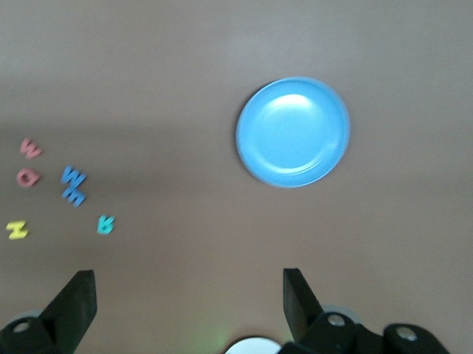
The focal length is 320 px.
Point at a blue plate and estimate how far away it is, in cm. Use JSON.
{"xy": [294, 123], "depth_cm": 57.8}
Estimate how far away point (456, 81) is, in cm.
57.1
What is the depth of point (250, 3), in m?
0.539
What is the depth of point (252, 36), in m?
0.551
